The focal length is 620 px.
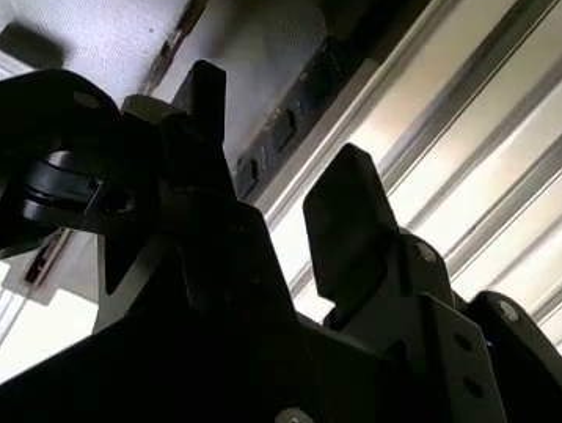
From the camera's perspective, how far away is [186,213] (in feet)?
0.308

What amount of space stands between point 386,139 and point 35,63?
0.099m

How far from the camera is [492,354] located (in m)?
0.108

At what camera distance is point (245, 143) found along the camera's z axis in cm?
17.5

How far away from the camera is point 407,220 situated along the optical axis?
7.84 inches

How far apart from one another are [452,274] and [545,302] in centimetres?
3.6

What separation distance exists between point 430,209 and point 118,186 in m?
0.118

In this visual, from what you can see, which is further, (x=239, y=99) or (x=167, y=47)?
(x=239, y=99)

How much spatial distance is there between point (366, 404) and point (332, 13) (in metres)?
0.105

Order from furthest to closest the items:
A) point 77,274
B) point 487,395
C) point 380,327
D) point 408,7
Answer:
point 77,274, point 408,7, point 380,327, point 487,395

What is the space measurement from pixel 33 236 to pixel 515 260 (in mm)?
163

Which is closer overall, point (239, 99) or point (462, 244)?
point (239, 99)

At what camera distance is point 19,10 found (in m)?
0.151

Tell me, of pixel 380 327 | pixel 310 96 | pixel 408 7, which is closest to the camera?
pixel 380 327

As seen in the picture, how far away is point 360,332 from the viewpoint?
114mm

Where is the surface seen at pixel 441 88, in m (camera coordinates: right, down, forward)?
(0.045, -0.035, 0.175)

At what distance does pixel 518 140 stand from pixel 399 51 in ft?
0.155

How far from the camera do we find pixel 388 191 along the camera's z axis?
0.192 meters

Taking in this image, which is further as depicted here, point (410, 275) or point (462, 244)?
point (462, 244)

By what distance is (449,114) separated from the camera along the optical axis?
0.588 feet

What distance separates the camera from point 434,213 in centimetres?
19.8

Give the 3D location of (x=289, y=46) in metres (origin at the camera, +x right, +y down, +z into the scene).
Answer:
(0.002, -0.043, 0.159)

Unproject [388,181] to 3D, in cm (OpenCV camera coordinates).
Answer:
(3.3, -0.9, 19.1)
